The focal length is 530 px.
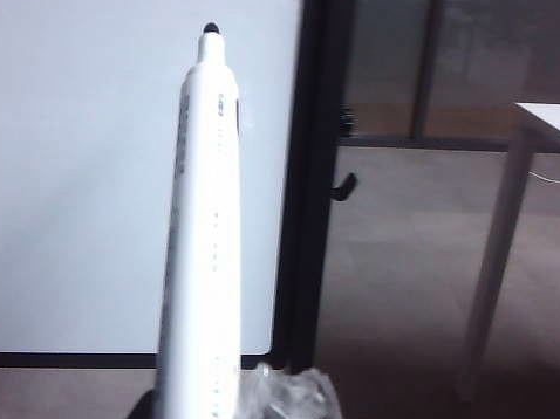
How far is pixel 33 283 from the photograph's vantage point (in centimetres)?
45.2

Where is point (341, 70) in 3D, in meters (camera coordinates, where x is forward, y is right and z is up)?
(0.380, 0.044, 0.099)

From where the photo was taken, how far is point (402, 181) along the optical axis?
113.81 inches

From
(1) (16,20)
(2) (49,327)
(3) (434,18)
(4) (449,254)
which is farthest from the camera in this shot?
(3) (434,18)

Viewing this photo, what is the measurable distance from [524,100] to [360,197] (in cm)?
128.4

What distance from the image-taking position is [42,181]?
1.350 feet

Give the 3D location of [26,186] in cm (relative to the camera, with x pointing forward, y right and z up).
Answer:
(41.2, -20.0, 1.8)

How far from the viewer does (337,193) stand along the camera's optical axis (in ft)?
1.435

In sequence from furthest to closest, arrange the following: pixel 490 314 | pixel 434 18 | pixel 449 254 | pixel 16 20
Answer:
pixel 434 18 > pixel 449 254 > pixel 490 314 > pixel 16 20

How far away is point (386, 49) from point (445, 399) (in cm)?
221.6

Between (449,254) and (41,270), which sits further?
(449,254)

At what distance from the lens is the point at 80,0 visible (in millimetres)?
356

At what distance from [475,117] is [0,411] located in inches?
114.14

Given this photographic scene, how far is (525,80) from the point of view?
3136mm

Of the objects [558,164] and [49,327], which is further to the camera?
[558,164]

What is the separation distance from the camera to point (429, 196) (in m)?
2.736

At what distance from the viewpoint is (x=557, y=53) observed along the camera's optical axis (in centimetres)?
304.9

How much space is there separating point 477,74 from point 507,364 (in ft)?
6.627

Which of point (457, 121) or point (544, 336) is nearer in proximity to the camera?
point (544, 336)

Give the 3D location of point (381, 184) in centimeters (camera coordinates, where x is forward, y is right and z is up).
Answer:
(283.9, 53.4, 13.4)

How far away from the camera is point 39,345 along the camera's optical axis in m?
0.481

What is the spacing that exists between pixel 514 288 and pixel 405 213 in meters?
0.644

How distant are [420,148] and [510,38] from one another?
2.584ft
